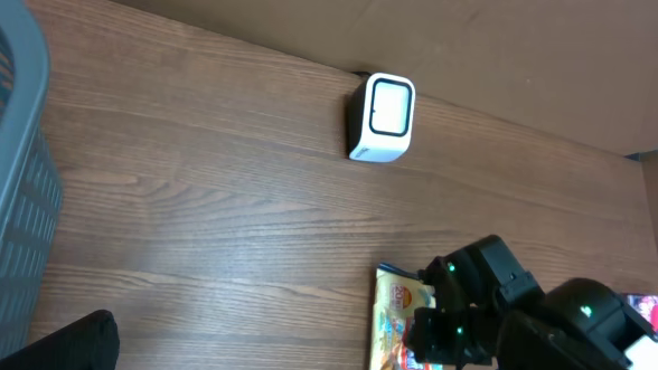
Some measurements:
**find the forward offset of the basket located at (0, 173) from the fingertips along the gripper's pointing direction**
110 mm

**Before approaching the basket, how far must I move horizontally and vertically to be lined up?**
left 162 mm and up 1 mm

